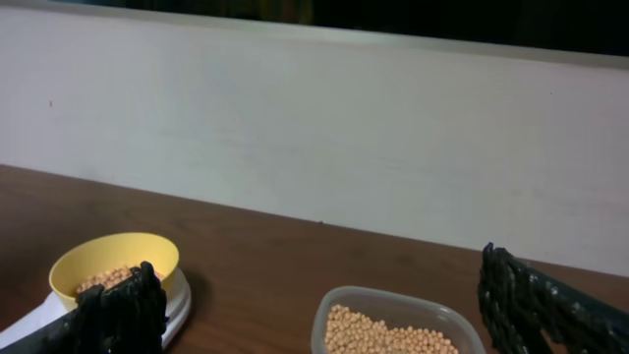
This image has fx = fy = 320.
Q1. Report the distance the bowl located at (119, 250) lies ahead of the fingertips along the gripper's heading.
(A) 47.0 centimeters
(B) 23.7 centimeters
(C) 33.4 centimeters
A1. (B) 23.7 centimeters

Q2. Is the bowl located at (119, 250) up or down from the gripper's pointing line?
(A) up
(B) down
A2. (B) down

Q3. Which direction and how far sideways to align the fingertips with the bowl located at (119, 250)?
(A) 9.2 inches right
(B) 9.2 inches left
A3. (B) 9.2 inches left

